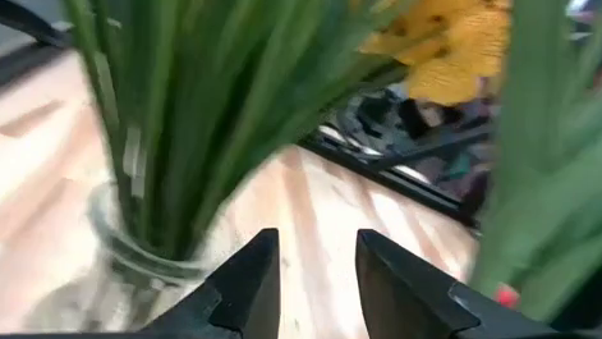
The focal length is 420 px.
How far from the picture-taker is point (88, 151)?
0.374 metres

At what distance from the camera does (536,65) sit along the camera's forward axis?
107mm

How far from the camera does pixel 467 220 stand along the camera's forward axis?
0.815m

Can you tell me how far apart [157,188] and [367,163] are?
2.153 ft

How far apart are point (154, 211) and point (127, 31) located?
0.158 feet

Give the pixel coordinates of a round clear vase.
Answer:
[142, 251]

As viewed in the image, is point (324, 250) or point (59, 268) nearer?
point (59, 268)

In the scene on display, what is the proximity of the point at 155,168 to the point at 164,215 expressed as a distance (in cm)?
1.6

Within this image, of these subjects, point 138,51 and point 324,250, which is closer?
point 138,51

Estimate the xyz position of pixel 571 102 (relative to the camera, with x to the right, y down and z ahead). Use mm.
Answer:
(67, -16, 106)

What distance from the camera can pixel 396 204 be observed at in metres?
0.712

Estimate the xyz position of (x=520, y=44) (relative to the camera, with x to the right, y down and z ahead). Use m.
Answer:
(0.056, -0.032, 0.108)

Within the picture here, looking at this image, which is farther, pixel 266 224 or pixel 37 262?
pixel 266 224

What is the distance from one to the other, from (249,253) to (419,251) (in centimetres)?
54.3

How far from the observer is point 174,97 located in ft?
0.306

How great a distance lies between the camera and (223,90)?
0.092 m

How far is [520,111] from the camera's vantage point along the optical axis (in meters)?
0.108

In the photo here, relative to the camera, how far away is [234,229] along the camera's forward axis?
1.298 ft
